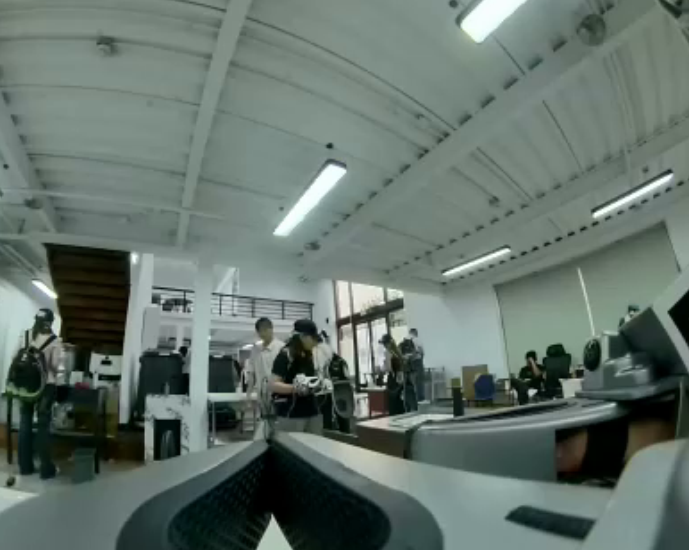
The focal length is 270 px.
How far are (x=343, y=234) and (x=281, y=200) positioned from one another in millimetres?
913

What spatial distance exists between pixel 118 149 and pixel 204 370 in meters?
2.545

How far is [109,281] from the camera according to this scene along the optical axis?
117.94 inches

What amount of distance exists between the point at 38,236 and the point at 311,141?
3.454 meters

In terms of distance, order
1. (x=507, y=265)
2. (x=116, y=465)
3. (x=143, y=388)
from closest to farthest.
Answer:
(x=116, y=465)
(x=143, y=388)
(x=507, y=265)

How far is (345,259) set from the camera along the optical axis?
4547 mm

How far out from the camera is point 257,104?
67.60 inches

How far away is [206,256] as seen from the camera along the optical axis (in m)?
3.296

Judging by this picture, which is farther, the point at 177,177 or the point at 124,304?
the point at 124,304

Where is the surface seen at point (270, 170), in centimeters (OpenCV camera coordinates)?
(-65.7, -99.3, 239.1)

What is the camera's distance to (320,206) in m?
3.053

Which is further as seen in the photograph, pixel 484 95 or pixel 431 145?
pixel 431 145

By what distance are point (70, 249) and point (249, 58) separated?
3.549 metres

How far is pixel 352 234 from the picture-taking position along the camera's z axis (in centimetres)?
334.0

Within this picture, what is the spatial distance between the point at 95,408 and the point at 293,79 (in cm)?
336.9

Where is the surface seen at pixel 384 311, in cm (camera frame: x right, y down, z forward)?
(82.1, 73.1, 551.5)

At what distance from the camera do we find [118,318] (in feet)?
11.167

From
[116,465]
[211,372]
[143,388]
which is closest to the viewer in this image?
[116,465]

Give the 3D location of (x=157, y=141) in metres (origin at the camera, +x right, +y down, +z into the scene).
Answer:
(-1.458, -1.152, 1.767)

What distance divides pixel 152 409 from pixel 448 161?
3.528m

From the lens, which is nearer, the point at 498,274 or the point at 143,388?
the point at 143,388

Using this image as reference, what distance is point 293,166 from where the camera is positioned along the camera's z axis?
2399mm

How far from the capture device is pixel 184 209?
7.745 ft
